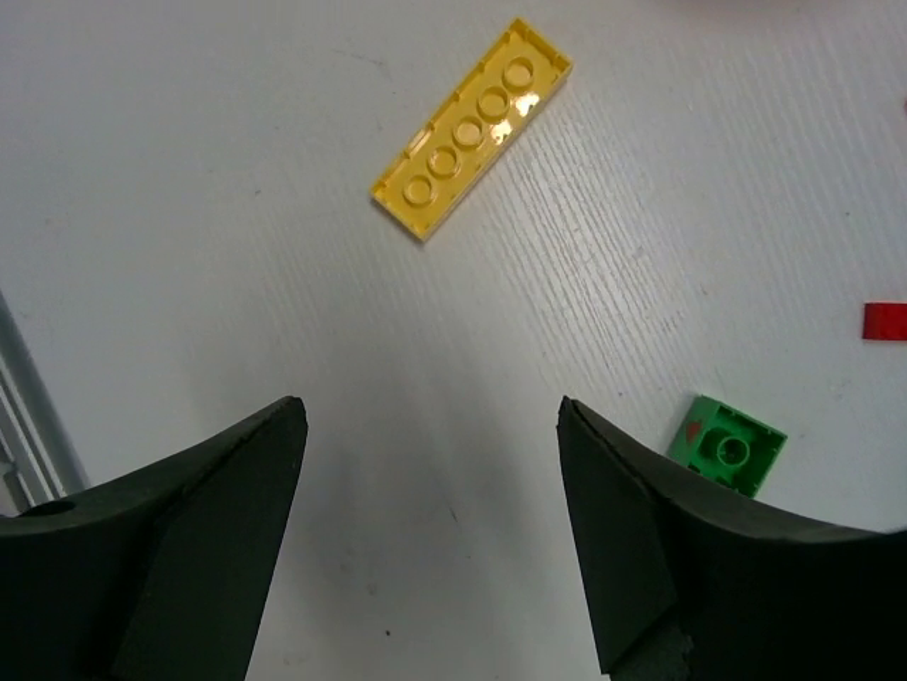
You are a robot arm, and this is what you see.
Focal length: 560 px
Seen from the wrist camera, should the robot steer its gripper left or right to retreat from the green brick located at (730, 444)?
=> left
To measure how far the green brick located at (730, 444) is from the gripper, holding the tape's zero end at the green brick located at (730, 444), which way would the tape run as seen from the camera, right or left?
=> left
